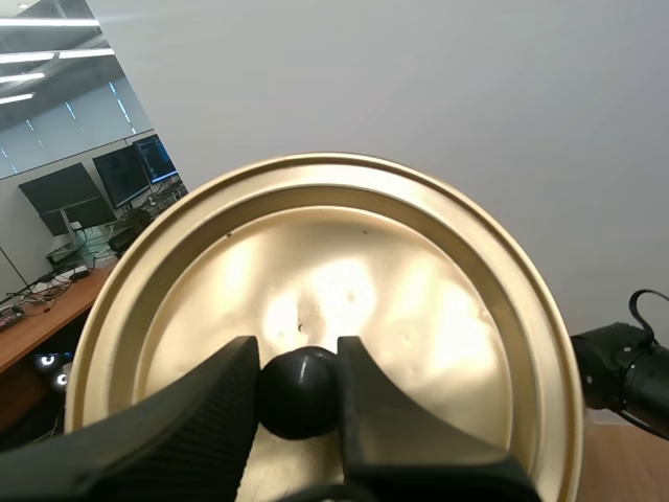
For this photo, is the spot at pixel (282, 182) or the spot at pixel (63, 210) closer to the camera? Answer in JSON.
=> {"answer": "spot at pixel (282, 182)"}
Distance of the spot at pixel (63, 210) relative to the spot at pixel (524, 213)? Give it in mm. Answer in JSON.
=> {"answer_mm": 2812}
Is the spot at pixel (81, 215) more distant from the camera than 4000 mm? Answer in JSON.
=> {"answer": false}
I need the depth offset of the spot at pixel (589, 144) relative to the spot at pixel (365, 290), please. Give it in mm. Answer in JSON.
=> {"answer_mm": 297}
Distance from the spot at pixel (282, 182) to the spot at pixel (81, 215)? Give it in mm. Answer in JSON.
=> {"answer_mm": 2850}
